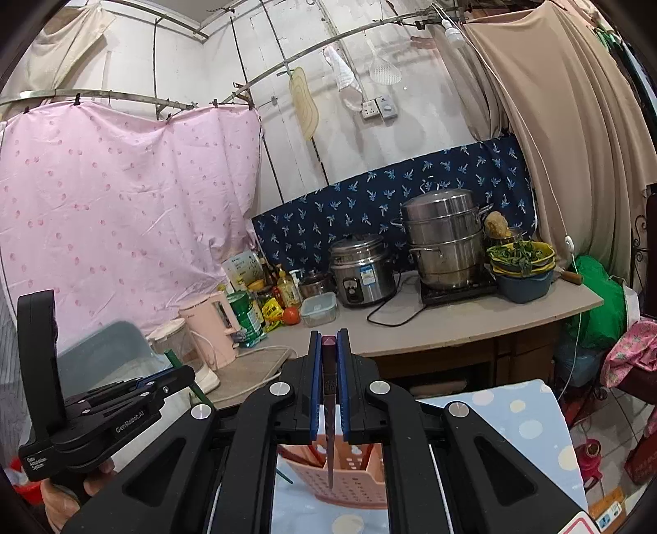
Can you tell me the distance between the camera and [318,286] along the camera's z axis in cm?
120.4

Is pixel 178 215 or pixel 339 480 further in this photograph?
pixel 178 215

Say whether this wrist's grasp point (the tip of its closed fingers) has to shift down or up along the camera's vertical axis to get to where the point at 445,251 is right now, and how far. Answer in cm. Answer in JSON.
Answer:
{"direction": "up", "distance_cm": 11.5}

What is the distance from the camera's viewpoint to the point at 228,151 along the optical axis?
1138 millimetres

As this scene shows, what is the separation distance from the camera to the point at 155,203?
797 mm

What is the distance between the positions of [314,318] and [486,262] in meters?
0.686

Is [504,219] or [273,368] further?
[504,219]

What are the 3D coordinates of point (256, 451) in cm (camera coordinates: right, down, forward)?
(-1.8, 4.2, 4.8)

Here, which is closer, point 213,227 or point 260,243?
point 213,227

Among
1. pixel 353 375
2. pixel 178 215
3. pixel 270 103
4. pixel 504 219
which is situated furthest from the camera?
pixel 270 103

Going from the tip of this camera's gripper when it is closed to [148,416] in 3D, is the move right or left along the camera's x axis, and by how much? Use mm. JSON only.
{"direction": "left", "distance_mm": 114}

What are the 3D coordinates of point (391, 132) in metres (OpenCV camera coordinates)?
(0.304, -0.720, 1.104)

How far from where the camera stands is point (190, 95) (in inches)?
41.98

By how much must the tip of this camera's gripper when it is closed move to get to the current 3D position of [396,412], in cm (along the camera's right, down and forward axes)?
(1.7, 0.2, -6.7)

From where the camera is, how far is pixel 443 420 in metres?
0.061

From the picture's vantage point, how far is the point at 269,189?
4.552ft

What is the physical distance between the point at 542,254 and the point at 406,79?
41.68 inches

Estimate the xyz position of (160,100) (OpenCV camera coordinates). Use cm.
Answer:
(-81.8, -84.5, 79.9)

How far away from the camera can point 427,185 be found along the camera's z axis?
1034 mm

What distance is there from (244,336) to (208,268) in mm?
375

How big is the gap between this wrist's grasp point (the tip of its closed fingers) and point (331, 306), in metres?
0.843

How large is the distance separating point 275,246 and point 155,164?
0.793 m

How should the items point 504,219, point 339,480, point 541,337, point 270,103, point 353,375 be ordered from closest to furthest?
1. point 353,375
2. point 339,480
3. point 541,337
4. point 504,219
5. point 270,103

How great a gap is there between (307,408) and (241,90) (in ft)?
4.955

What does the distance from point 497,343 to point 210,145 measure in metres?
1.483

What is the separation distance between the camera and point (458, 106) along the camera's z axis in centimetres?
95.2

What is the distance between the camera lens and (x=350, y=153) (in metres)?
1.200
